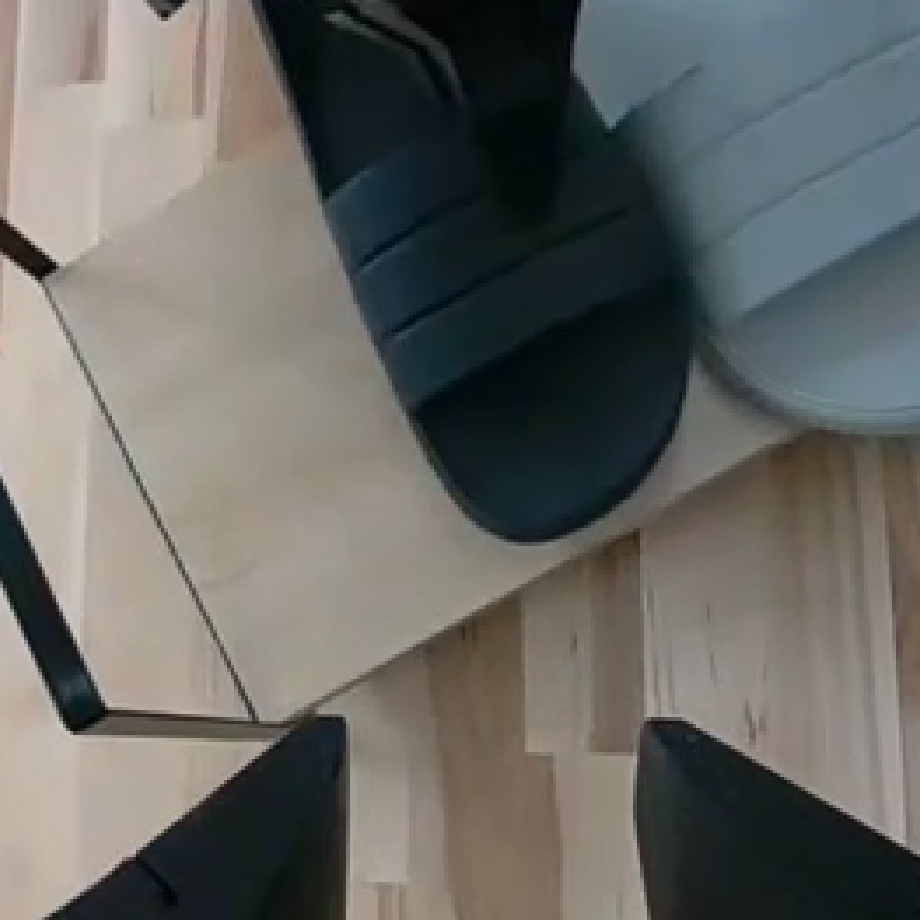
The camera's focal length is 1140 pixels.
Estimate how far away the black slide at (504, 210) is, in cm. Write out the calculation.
True size ≈ 8.6 cm
Edge pixels: (344, 257), (640, 171)
Size in pixels = √((640 - 344)² + (257 - 171)²) = 308 px
Depth = focal length · true size / size in pixels = 1140 · 8.6 / 308 = 31.8 cm
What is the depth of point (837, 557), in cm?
41.4
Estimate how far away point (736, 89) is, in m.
0.333
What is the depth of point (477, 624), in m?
0.435
